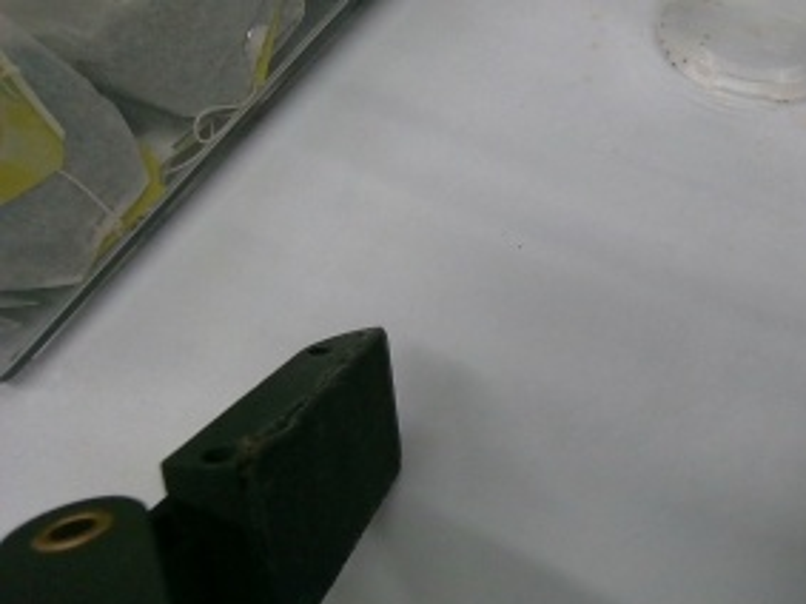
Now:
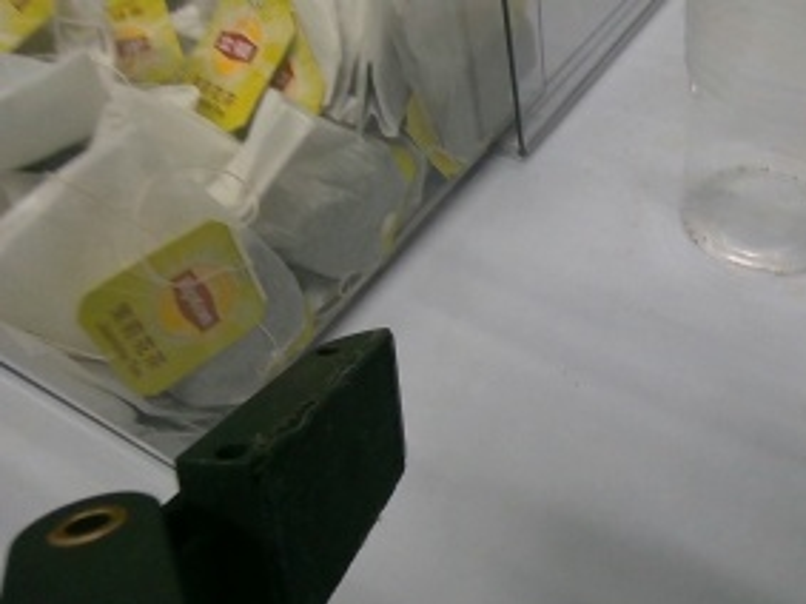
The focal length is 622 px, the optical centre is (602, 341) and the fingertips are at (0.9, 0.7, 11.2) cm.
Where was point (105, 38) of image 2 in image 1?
out of view
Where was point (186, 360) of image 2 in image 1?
out of view
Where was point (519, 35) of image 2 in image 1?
out of view
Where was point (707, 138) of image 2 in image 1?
out of view
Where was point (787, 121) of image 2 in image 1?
out of view
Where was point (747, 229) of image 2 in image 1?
[740, 47]
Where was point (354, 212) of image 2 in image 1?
[197, 15]
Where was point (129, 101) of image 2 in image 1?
out of view
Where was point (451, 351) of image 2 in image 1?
[355, 210]
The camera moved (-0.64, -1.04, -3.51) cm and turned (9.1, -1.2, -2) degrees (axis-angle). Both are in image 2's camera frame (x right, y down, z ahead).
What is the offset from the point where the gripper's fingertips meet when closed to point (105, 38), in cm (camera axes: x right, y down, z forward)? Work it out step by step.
Match in image 1: out of view, so can't triangulate
Estimated depth: about 13.2 cm
Right of the camera: about -10.7 cm
Down from the camera: about -6.5 cm
From the fingertips = (right, down, depth) - fingertips = (-10.7, -6.5, 13.2) - (0.9, 0.7, 11.2) = (-11.6, -7.2, 2.0) cm
Is that point where the fingertips would close? no
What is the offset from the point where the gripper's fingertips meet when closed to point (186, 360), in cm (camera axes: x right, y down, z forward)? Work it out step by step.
Match in image 1: out of view, so can't triangulate
Estimated depth: about 12.4 cm
Right of the camera = (x - centre x) * depth / focal length = (186 - 602) * 12.4 / 622 = -8.3 cm
Down from the camera = (y - centre y) * depth / focal length = (360 - 341) * 12.4 / 622 = 0.4 cm
From the fingertips = (right, down, depth) - fingertips = (-8.3, 0.4, 12.4) - (0.9, 0.7, 11.2) = (-9.2, -0.3, 1.2) cm
Is that point where the fingertips would close? no
